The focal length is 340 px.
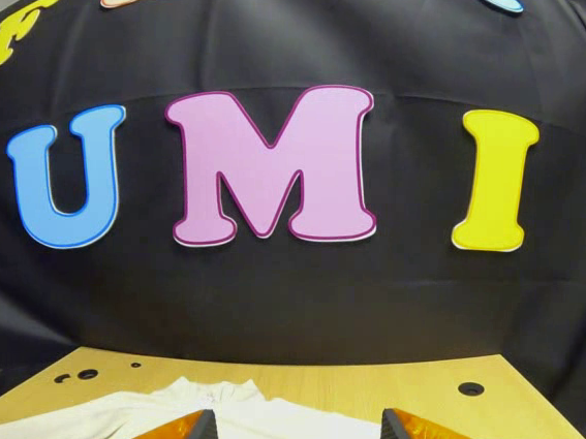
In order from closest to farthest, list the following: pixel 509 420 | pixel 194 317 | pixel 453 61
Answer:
1. pixel 509 420
2. pixel 453 61
3. pixel 194 317

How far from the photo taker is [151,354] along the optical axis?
0.713 m

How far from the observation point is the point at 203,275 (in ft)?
2.069

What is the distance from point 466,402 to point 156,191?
0.728 metres

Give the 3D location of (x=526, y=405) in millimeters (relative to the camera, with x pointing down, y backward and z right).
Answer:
(350, -392, 423)

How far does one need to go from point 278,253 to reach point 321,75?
1.254 ft

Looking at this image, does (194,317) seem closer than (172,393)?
No

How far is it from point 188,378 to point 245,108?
24.77 inches

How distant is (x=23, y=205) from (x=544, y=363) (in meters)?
1.312

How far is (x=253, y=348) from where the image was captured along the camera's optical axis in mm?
671

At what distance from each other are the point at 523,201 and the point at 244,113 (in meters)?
0.571

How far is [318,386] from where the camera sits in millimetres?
574

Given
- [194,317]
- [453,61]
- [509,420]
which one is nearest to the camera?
[509,420]

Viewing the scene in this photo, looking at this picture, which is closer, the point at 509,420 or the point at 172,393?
the point at 509,420

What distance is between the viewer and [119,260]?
0.633 meters

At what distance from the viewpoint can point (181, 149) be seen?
1.905 feet

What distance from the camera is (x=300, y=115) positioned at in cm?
56.3

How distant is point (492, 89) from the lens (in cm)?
53.6

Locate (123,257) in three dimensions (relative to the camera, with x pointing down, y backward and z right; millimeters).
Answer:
(80, -631, -355)

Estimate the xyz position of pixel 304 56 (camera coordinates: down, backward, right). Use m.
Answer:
(-0.346, -0.549, 0.021)

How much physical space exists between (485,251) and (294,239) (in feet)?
1.260

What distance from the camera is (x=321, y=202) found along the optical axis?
585 mm
